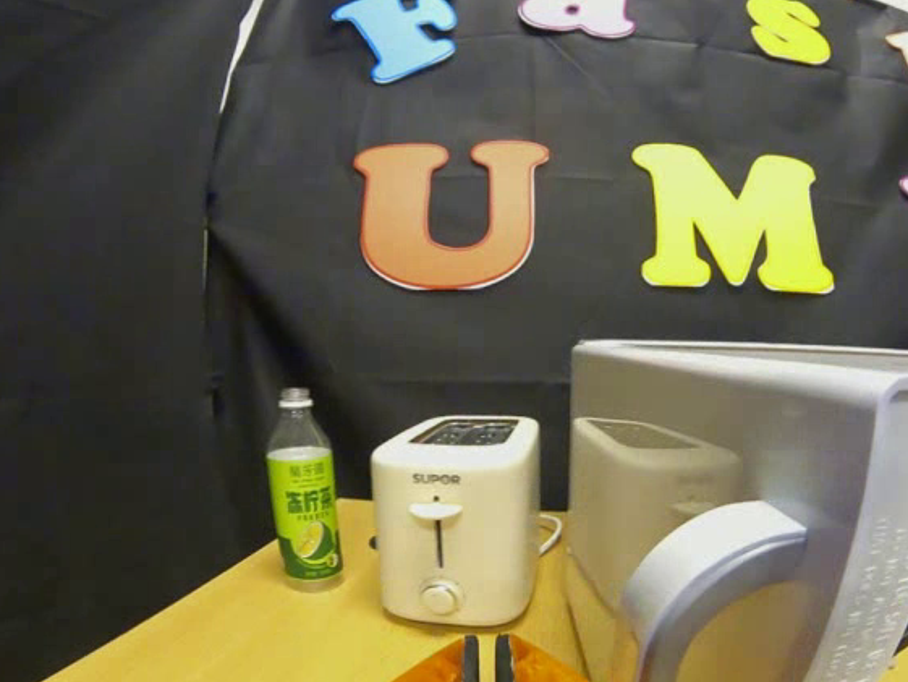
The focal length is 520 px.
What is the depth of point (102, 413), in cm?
54.9
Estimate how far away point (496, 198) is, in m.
0.715
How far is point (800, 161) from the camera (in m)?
0.678
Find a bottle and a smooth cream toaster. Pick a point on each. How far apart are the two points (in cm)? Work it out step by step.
Bottle: at (297, 449), depth ≈ 40.1 cm
Smooth cream toaster: at (455, 470), depth ≈ 34.9 cm
Gap across the image ≈ 13.7 cm
Depth gap = 40.1 - 34.9 = 5.2 cm
Total distance = √(gap across the image² + depth gap²) = √(13.7² + 5.2²) = 14.7 cm
